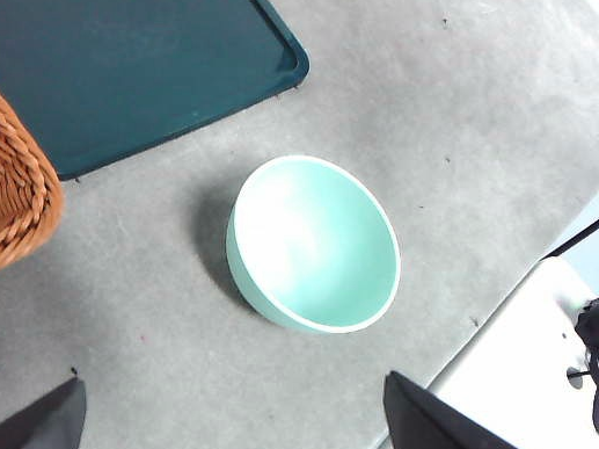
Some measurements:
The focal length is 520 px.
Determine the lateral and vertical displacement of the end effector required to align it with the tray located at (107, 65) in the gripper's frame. left by 9.4 cm; up by 7.1 cm
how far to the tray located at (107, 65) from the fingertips approx 32.0 cm
